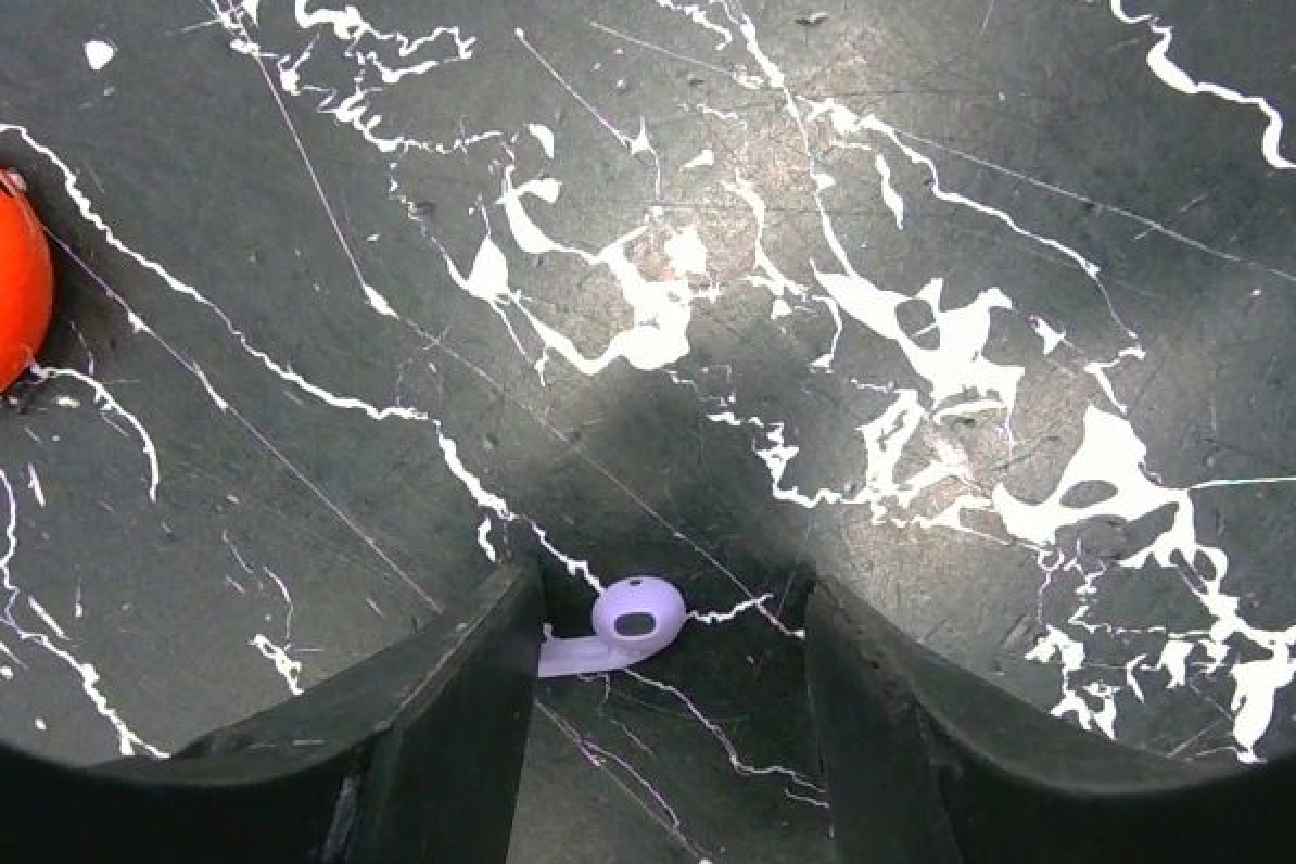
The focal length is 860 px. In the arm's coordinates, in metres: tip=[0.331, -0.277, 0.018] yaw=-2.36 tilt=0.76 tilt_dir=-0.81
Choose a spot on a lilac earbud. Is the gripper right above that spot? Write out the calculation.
Lilac earbud: pixel (639, 613)
Spot straight below the gripper: (668, 591)
Error right in the picture ≈ -0.005 m
Error up in the picture ≈ -0.001 m
Picture right, in the arm's axes = (cos(yaw), sin(yaw)) = (cos(-2.36), sin(-2.36)) = (-0.710, -0.704)
Picture up, in the arm's axes = (-sin(yaw), cos(yaw)) = (0.704, -0.710)
Move = error right * picture right + error up * picture up = -0.005 * (-0.710, -0.704) + (-0.001) * (0.704, -0.710) = (0.003, 0.004) m
Target = tip + move = (0.331, -0.277) + (0.003, 0.004) = (0.334, -0.273) m
Distance to move = sqrt(0.003^2 + 0.004^2) = 0.005 m
Lined up (within 0.02 m)? 0.005 < 0.02, so yes
